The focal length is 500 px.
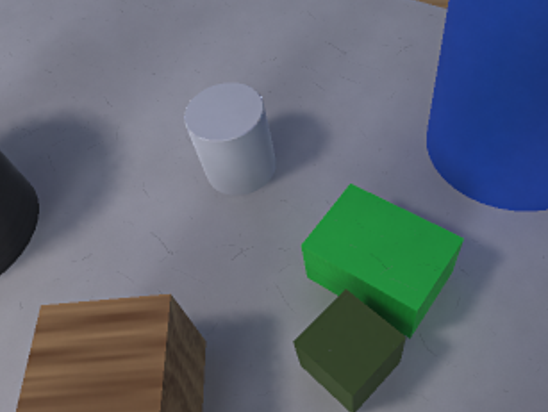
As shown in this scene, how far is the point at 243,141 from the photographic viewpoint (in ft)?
0.749

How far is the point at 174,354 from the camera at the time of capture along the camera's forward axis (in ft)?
0.562

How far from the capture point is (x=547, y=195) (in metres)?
0.218

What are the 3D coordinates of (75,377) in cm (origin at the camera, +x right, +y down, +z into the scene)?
(-6.5, 5.6, 16.3)

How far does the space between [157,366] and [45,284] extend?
11.1 cm

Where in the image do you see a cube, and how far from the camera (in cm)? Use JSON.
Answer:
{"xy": [348, 350], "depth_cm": 17.4}

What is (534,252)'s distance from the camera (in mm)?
216

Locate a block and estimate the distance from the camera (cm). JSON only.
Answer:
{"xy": [113, 384], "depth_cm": 15.9}

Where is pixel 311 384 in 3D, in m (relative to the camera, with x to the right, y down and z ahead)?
(0.015, 0.072, 0.197)

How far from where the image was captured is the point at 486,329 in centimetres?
19.9

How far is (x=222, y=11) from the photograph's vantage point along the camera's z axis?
0.350 m

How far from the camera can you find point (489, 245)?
0.221 meters

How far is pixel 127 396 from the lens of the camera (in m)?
0.156

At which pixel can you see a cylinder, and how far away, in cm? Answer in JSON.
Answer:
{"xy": [231, 138], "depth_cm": 22.5}
